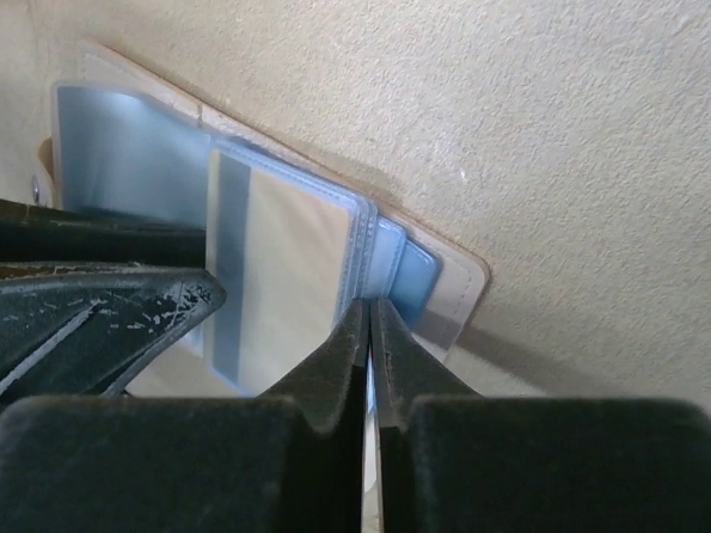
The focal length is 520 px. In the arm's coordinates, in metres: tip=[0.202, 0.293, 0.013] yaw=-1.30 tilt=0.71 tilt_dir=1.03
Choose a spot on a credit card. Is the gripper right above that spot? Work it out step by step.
Credit card: pixel (292, 270)
Spot straight below the gripper: (385, 296)
Error right in the image: about -0.029 m
Error up in the image: about 0.004 m
Image right, in the arm's axes = (cos(yaw), sin(yaw)) = (cos(-1.30), sin(-1.30)) = (0.267, -0.964)
Image up, in the arm's axes = (-sin(yaw), cos(yaw)) = (0.964, 0.267)
Move = error right * image right + error up * image up = -0.029 * (0.267, -0.964) + 0.004 * (0.964, 0.267) = (-0.004, 0.029) m
Target = tip + move = (0.202, 0.293) + (-0.004, 0.029) = (0.198, 0.322) m
Length of the move = sqrt((-0.004)^2 + 0.029^2) = 0.029 m
Lined up (within 0.02 m)? 0.029 >= 0.02, so no
